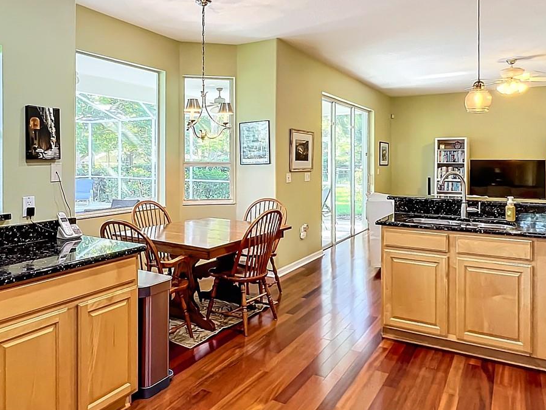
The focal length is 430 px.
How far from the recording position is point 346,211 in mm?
7413

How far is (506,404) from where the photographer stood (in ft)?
8.49

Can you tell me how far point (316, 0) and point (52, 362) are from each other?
3.31 m

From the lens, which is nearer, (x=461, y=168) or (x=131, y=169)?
(x=131, y=169)

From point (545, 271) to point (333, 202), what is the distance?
4.04m

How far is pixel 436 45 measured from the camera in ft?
17.0

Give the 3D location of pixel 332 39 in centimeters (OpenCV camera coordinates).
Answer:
(69, -194, 487)

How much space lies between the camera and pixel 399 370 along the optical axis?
117 inches

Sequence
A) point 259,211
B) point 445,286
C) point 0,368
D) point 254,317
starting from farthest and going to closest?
1. point 259,211
2. point 254,317
3. point 445,286
4. point 0,368

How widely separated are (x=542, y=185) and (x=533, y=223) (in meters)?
5.67

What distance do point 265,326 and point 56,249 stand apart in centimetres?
195

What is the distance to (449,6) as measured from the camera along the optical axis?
3.82m

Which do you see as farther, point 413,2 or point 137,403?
point 413,2

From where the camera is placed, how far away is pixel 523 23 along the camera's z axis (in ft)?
14.2

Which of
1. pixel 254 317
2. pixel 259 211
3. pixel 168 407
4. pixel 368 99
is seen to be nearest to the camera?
pixel 168 407

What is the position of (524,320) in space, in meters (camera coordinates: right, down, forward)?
(1.62, 0.73, 2.95)

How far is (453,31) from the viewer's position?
459cm

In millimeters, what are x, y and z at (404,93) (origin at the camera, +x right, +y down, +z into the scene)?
(2690, -2339, 8803)

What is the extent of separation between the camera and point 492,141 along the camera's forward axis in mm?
8486

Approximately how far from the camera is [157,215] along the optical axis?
14.9 ft

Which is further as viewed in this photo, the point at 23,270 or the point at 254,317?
the point at 254,317

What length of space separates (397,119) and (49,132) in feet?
26.6

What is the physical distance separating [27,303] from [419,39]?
475 cm
